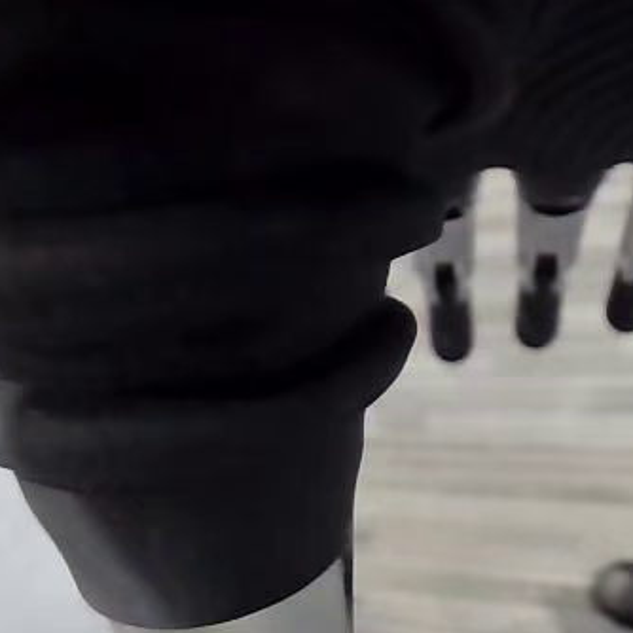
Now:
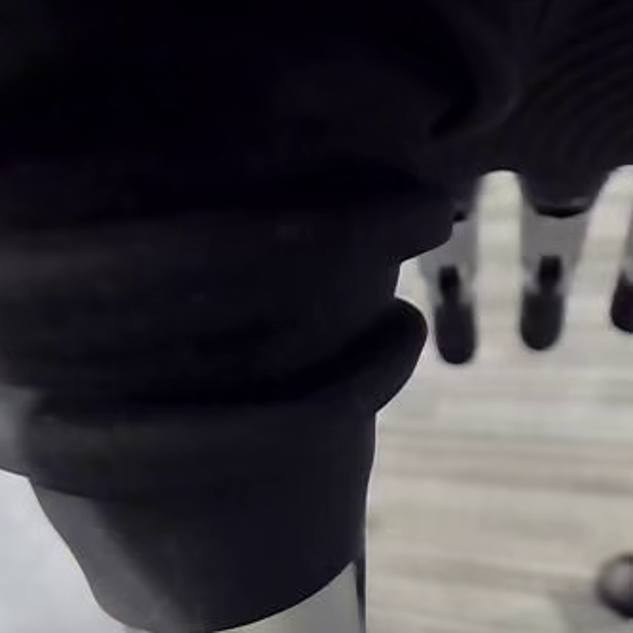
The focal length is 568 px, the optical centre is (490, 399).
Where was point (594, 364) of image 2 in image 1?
[583, 373]
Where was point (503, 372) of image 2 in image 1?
[492, 381]
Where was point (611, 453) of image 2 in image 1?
[602, 461]
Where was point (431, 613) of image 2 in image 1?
[424, 627]
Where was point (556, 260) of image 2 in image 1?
[552, 258]
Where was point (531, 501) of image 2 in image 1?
[523, 511]
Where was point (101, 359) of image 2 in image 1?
on the gripper
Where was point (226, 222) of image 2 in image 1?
on the gripper
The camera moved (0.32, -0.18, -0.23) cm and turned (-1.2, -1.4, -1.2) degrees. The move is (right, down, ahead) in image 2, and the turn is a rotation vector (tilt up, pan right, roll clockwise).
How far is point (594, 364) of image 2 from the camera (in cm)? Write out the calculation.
Match in image 1: (583, 373)
Lens distortion: small
Corrected for the turn = (583, 373) rotated by (1.2, 1.4, 1.2) degrees = (598, 363)
Shift in x = 598 - 594 = 4 px, too small to triangulate
Estimated depth: about 64.4 cm
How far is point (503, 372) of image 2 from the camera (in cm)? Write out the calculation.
Match in image 1: (492, 381)
Lens distortion: small
Corrected for the turn = (492, 381) rotated by (1.2, 1.4, 1.2) degrees = (506, 369)
Shift in x = 506 - 503 = 3 px, too small to triangulate
Estimated depth: about 68.0 cm
